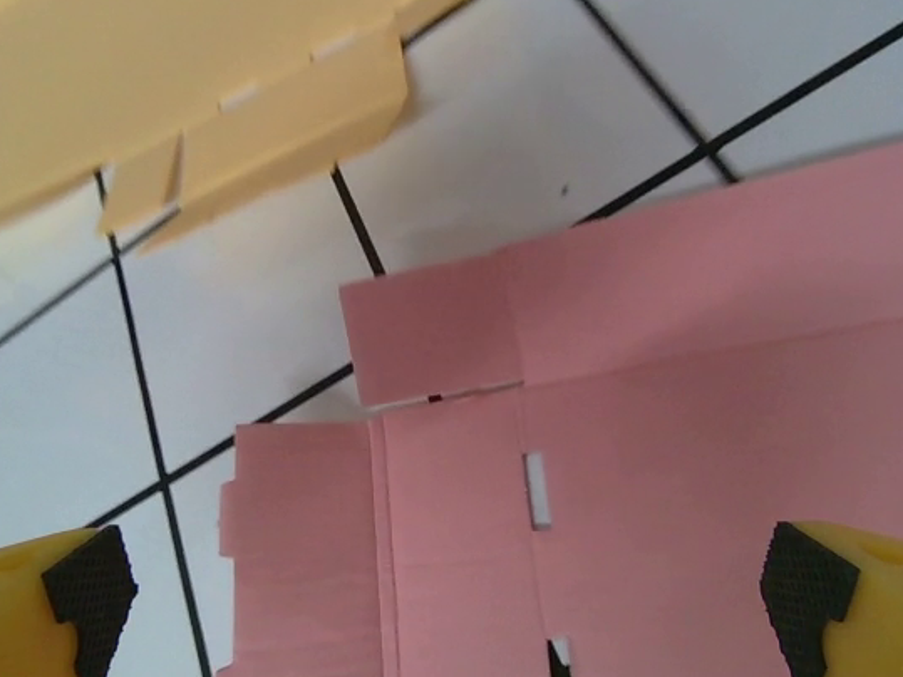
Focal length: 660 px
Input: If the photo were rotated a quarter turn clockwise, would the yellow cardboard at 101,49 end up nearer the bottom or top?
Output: top
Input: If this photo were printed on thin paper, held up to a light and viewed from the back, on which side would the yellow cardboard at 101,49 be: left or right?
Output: right
